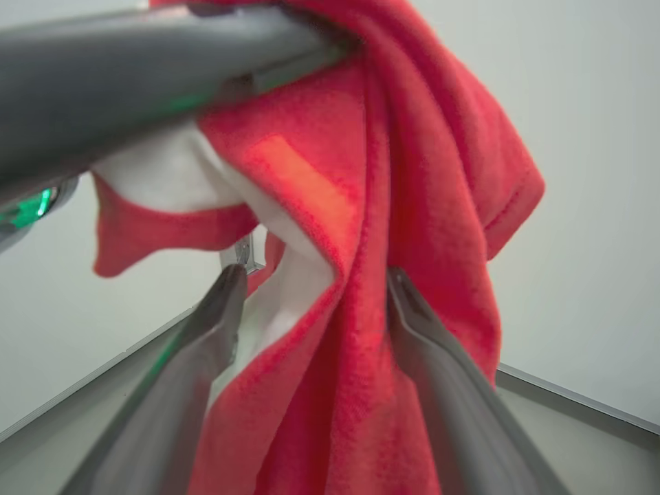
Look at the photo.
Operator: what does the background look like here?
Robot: Plain pale walls with a grey floor below them.
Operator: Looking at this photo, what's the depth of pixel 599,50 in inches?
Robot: 17.2
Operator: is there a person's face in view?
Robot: No, there's no face in view.
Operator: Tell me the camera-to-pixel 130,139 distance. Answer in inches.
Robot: 2.5
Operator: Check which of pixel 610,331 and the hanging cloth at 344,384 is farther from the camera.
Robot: pixel 610,331
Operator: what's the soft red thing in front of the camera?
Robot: It's a piece of red fabric, with some white on it, draped and hanging down.
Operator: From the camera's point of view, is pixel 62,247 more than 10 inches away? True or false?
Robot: True.
